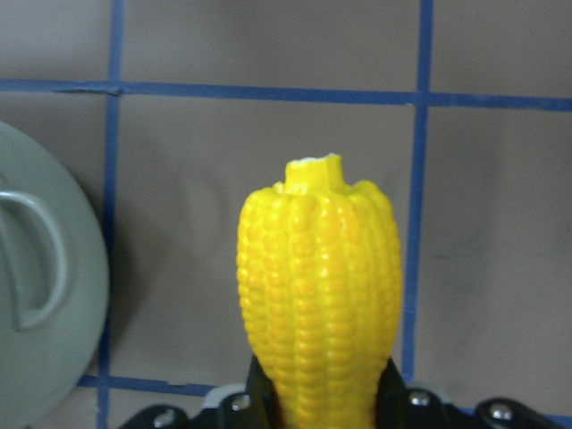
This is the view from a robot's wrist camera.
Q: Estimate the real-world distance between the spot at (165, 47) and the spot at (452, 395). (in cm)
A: around 35 cm
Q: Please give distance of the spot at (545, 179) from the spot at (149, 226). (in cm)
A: around 31 cm
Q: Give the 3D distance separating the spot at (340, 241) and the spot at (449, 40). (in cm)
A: around 27 cm
